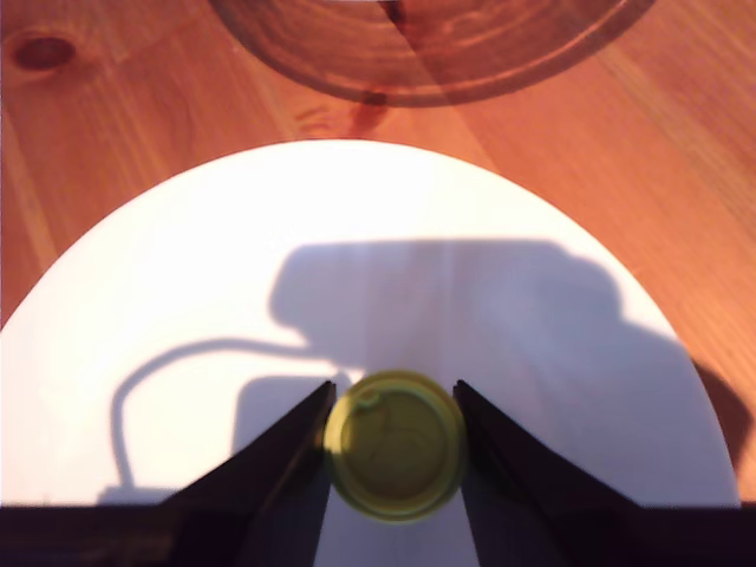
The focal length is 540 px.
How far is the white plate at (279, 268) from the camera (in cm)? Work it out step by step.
Physical size: about 17.8 cm
Edge pixels: (8, 321), (666, 322)
Size in pixels = sqrt((666 - 8)^2 + (322 - 321)^2) = 658 px
Depth = focal length * physical size / size in pixels = 540 * 17.8 / 658 = 14.6 cm
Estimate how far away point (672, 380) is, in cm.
12.8
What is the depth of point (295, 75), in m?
0.190
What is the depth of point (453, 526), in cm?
13.8
